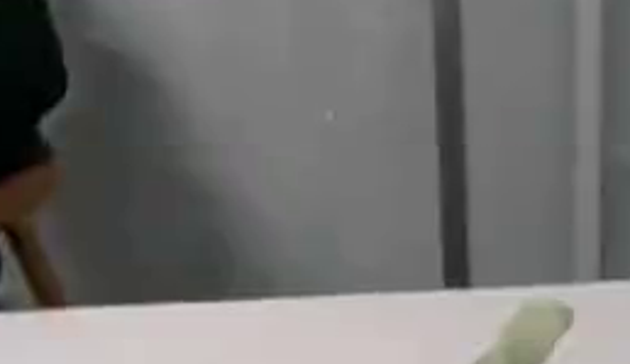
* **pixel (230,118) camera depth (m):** 1.9
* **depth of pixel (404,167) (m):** 1.9
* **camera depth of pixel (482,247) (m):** 1.9
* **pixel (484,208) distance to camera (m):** 1.9
